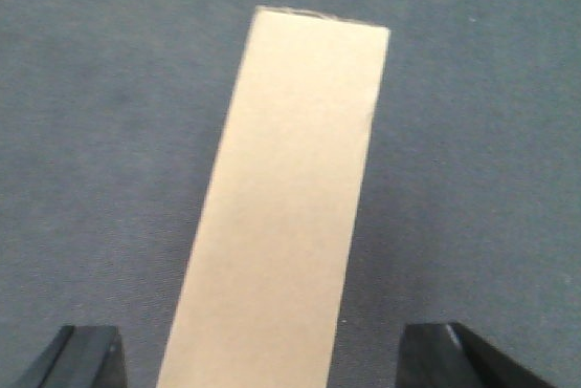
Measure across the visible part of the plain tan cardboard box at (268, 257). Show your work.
True span ≈ 5.2 cm
Edges: (194, 244), (344, 272)
Span in pixels = √((344 − 194)² + (272 − 244)²) = 153 px
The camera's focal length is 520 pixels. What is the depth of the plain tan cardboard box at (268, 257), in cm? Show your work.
Depth = focal length × true span / span in pixels = 520 × 5.2 / 153 = 17.7 cm
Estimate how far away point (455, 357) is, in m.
0.098
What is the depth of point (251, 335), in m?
0.170
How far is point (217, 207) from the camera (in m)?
0.184
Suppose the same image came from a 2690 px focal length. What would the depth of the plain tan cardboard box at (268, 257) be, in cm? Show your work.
Depth = focal length × true span / span in pixels = 2690 × 5.2 / 153 = 91.4 cm
